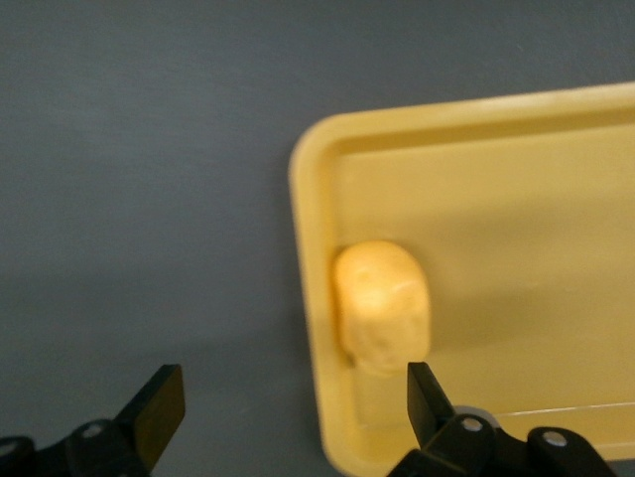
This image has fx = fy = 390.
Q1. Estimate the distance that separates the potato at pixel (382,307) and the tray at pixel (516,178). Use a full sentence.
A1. The distance of the potato at pixel (382,307) from the tray at pixel (516,178) is about 13.1 cm.

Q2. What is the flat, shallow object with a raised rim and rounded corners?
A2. A tray

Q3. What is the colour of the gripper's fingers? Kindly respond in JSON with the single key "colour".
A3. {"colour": "black"}

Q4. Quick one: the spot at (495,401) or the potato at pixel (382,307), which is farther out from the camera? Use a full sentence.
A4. Seen from the camera, of the potato at pixel (382,307) and the spot at (495,401) the further one is the spot at (495,401).

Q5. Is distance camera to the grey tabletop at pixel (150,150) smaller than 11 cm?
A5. no

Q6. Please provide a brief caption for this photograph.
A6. Rounded object in a tray beneath a gripper

